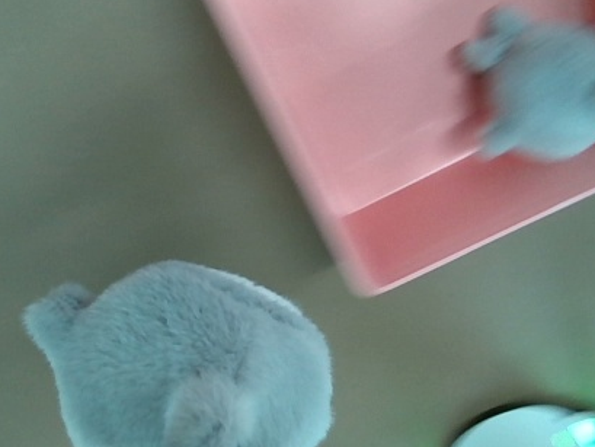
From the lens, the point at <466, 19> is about 41.6 centimeters away.
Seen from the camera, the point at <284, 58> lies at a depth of 40.6 centimeters.
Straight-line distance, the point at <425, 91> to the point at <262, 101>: 12.2 centimeters.
